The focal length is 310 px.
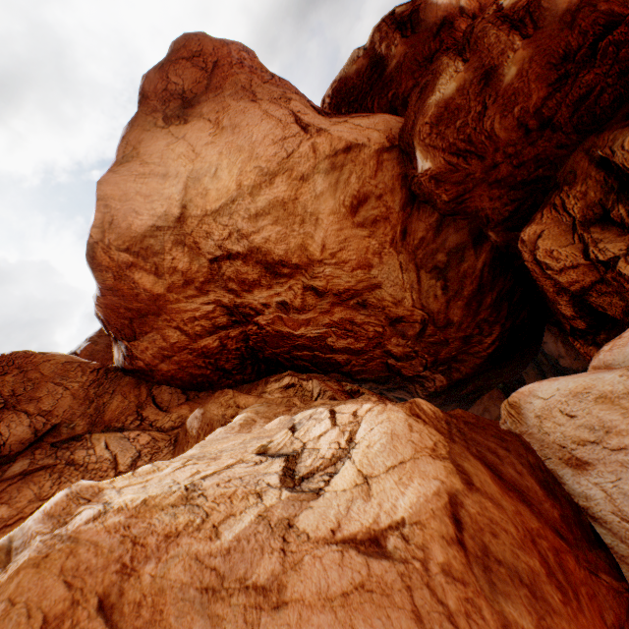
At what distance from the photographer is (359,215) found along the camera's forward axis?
13812mm

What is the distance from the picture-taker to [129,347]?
18219 mm

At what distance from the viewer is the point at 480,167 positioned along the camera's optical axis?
12.6m

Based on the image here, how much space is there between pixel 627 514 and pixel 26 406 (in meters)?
24.2

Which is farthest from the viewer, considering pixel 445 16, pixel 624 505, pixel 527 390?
pixel 445 16

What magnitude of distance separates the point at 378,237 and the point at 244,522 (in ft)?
40.1

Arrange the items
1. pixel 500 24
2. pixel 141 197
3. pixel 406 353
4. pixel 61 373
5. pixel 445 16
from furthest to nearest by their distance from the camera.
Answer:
pixel 445 16, pixel 61 373, pixel 406 353, pixel 141 197, pixel 500 24

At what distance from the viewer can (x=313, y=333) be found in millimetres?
16656

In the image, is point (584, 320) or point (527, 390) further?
point (584, 320)

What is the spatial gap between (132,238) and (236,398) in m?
8.63

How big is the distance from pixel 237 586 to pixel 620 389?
6873 mm

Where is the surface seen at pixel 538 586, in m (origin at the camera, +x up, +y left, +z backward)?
(-3.59, -2.96, -4.16)

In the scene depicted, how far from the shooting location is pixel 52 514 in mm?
4906

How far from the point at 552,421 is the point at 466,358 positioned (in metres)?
11.9

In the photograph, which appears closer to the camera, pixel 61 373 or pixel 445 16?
pixel 61 373

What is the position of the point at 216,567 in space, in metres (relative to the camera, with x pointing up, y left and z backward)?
(-3.40, 1.31, -4.22)

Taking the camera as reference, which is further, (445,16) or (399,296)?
(445,16)

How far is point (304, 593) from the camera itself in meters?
3.92

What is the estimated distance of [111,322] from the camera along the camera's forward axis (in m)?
17.2

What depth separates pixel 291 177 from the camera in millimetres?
13656

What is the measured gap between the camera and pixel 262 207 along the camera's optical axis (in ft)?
43.5

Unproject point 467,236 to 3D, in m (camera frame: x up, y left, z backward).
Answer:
(3.63, -7.10, -14.62)

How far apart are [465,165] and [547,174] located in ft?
10.3
